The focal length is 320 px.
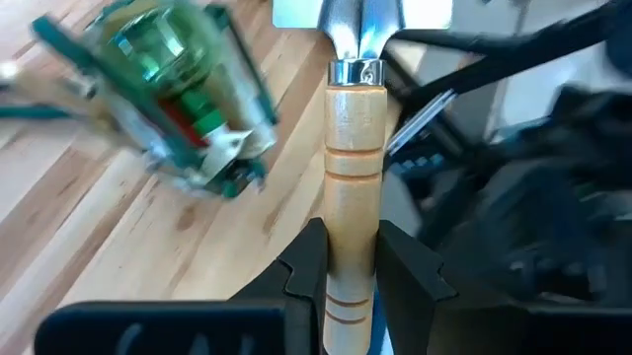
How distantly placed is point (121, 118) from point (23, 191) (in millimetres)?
146

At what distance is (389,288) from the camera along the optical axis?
0.257 feet

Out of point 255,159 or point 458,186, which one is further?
point 255,159

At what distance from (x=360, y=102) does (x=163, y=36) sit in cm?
26.6

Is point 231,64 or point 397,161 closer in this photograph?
point 231,64

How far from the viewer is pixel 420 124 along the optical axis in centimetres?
61.5

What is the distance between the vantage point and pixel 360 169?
0.09 m

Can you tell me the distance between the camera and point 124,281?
14.53 inches

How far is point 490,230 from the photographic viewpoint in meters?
0.16

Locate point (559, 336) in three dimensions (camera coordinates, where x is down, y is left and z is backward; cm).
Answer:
(1.7, -2.7, -3.5)

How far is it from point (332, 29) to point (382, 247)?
6.0cm

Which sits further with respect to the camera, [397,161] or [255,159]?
[397,161]

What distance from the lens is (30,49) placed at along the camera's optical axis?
1.126ft

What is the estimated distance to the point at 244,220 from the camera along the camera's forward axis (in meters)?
0.46

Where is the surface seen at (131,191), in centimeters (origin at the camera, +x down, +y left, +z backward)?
(1.4, 22.5, -38.3)

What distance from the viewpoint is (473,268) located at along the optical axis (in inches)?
6.42

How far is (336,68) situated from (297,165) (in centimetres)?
43.3

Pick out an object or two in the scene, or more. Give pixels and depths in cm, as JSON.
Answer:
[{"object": "metal blade", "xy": [360, 15], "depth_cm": 8.4}, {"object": "bag", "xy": [183, 99], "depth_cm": 30.9}]
